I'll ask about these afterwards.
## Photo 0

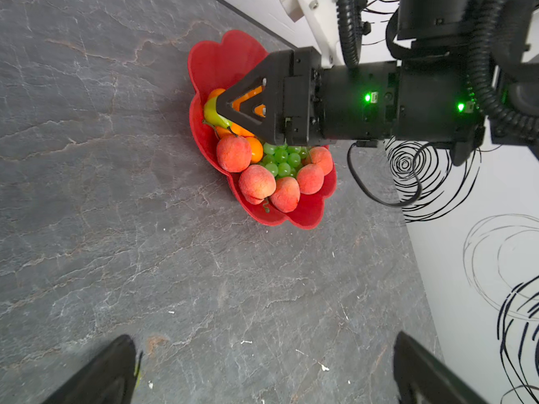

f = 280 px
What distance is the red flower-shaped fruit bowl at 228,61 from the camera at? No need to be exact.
349 mm
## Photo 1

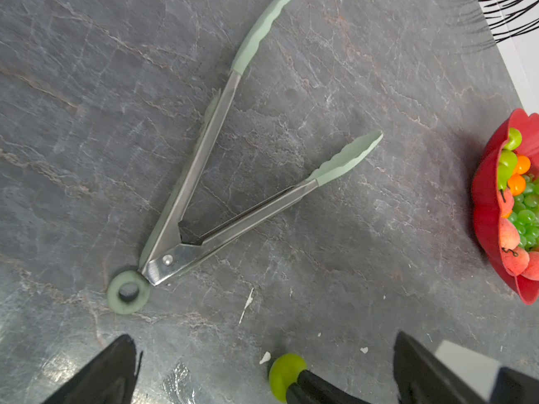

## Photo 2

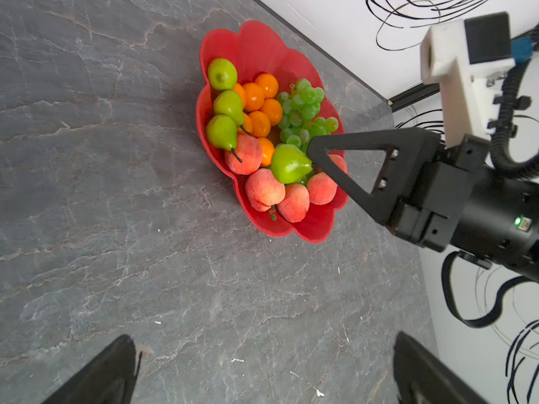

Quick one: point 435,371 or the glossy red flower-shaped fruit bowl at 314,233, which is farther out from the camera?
The glossy red flower-shaped fruit bowl at 314,233
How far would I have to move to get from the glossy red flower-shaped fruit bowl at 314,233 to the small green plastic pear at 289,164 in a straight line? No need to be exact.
84 mm
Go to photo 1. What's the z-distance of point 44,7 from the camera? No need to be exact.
151 mm
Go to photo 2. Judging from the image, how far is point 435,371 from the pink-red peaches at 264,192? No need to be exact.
227 mm
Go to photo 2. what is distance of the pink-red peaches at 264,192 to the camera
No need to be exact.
291 mm
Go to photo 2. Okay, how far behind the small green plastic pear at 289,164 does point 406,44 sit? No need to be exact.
280 mm
